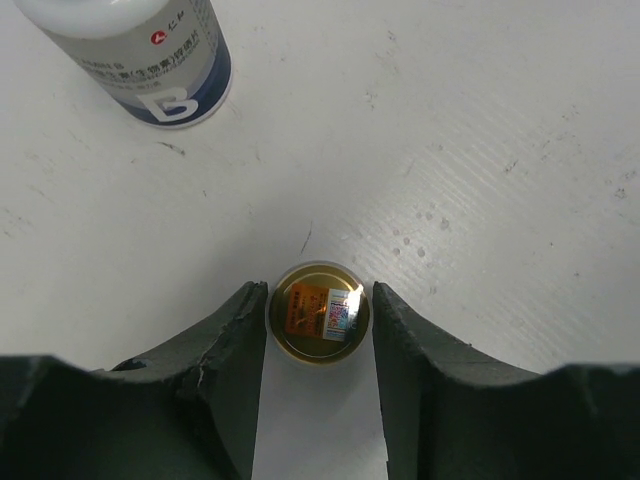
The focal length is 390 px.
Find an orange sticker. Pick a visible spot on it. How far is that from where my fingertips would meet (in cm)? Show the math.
Where the fingertips would meet: pixel (320, 291), depth ≈ 14.9 cm
Orange sticker: pixel (307, 300), depth ≈ 13.4 cm
Ahead = object depth − fingertip depth = 13.4 − 14.9 = -1.5 cm
Right of the fingertips ≈ -0.5 cm
Down from the fingertips ≈ 0.1 cm
Distance = √(ahead² + right² + down²) = √((-1.5)² + (-0.5)² + 0.1²) = 1.6 cm
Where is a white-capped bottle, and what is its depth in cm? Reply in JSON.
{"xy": [156, 54], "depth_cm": 11.5}
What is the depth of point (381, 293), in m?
0.130
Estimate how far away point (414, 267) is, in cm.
15.6
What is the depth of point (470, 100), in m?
0.164
